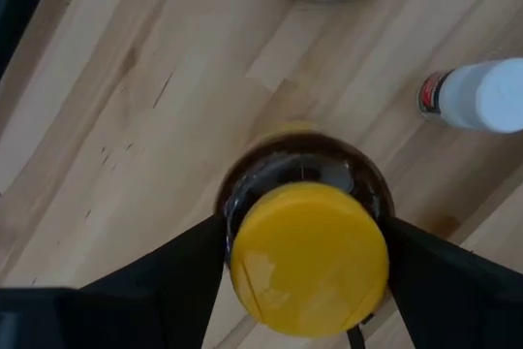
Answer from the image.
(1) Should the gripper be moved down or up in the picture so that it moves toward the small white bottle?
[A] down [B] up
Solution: [B]
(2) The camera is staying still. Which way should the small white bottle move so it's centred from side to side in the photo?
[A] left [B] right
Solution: [A]
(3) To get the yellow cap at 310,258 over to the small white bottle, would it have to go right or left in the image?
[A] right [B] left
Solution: [A]
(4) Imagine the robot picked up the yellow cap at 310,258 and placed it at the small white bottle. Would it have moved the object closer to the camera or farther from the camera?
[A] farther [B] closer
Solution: [A]
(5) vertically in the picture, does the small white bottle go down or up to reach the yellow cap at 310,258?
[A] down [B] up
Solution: [A]
